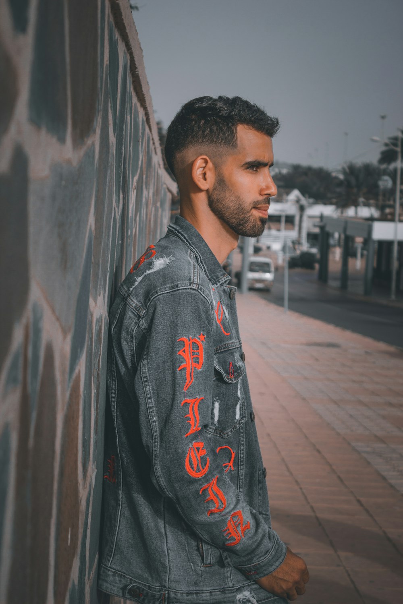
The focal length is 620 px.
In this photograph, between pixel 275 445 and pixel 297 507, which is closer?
pixel 297 507

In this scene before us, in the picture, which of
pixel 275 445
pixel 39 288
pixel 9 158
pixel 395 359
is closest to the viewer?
pixel 9 158

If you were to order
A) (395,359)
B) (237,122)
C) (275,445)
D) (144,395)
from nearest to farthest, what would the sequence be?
(144,395), (237,122), (275,445), (395,359)

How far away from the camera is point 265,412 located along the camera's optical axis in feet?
23.5

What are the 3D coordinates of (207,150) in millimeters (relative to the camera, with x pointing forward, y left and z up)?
(1875, -18, 461)

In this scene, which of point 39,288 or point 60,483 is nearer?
point 39,288

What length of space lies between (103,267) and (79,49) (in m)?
0.69

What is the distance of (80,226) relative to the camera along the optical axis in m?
1.29

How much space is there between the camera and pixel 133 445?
1.76m

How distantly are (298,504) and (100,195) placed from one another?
351 centimetres

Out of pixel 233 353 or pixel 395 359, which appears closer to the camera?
pixel 233 353

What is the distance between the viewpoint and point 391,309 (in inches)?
1072

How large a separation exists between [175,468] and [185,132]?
3.41 feet

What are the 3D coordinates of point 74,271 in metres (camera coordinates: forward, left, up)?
(1.23, 0.25, 0.06)

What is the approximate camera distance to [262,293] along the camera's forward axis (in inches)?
1378

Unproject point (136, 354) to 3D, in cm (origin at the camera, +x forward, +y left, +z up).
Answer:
(167, 18, -14)

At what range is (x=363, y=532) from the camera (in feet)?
13.3

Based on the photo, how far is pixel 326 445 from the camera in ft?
19.6

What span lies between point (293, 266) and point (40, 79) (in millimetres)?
60013

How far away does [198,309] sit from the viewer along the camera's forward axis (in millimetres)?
1546

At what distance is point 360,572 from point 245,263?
26.8 metres

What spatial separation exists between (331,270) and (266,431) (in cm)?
5191

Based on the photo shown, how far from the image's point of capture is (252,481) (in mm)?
1882
